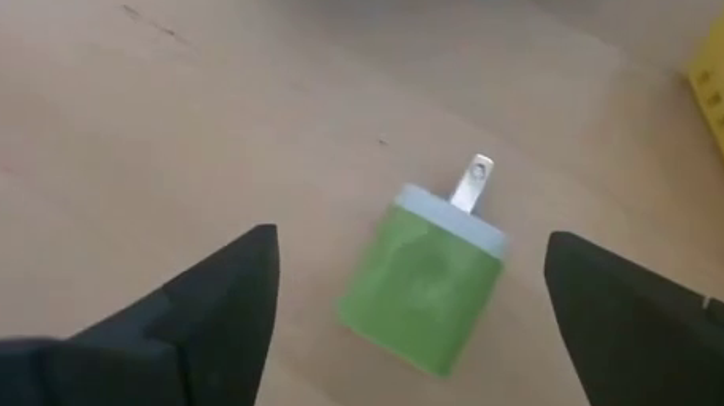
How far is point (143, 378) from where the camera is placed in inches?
2.17

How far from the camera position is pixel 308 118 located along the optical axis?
166mm

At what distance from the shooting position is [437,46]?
16.9 cm

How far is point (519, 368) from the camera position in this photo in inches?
5.94

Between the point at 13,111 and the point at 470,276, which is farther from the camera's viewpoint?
the point at 13,111

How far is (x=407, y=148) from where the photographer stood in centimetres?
16.3

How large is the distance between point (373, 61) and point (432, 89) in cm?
2.2

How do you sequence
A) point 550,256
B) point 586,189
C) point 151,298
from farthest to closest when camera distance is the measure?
point 586,189, point 550,256, point 151,298

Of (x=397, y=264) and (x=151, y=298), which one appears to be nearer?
(x=151, y=298)

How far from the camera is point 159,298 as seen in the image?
0.242 ft

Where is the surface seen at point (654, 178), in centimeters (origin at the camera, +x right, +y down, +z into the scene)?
(9.2, -0.8, 15.9)

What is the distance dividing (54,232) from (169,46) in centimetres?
6.9

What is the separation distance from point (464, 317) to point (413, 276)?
1.5cm

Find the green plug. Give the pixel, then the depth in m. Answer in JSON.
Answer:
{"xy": [427, 279], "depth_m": 0.124}

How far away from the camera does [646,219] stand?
15.7 centimetres

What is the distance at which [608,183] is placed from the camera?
159 millimetres

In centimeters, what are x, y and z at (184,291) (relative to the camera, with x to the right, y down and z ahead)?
(-2.6, 1.3, 7.6)

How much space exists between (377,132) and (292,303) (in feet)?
0.193
